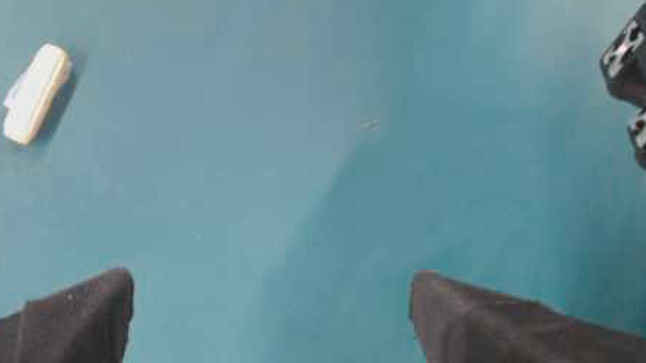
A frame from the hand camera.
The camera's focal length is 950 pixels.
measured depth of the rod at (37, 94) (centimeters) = 21.2
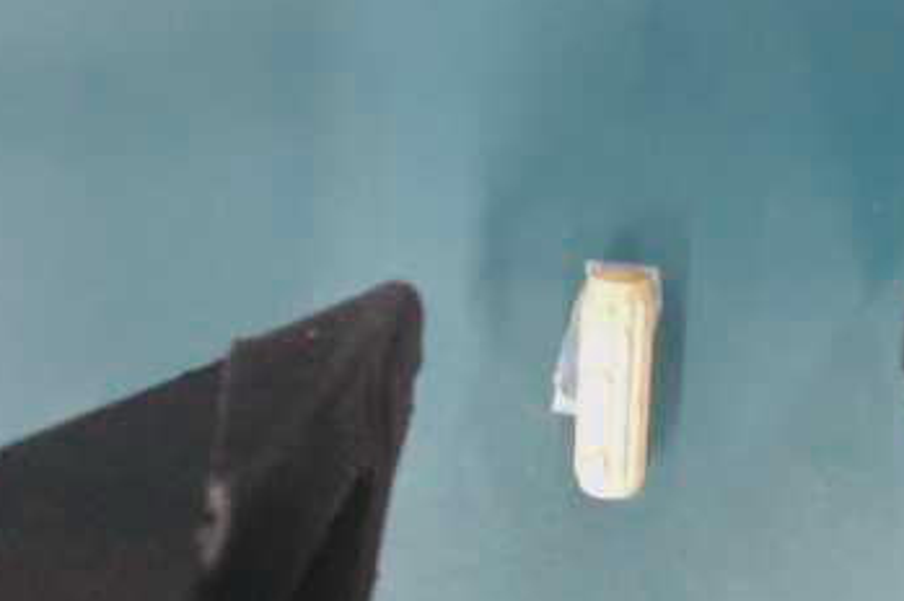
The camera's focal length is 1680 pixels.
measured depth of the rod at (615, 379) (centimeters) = 15.3
